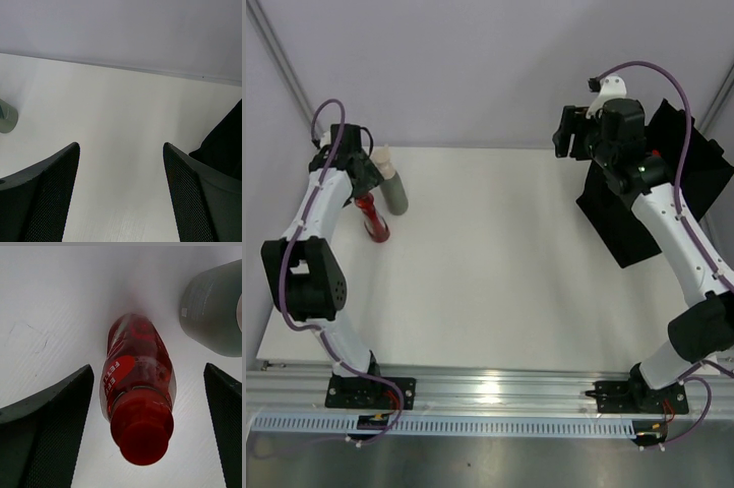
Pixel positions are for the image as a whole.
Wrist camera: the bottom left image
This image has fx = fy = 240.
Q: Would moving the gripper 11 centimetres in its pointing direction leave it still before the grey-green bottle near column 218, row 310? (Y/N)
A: N
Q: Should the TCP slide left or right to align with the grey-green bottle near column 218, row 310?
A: Right, no doubt.
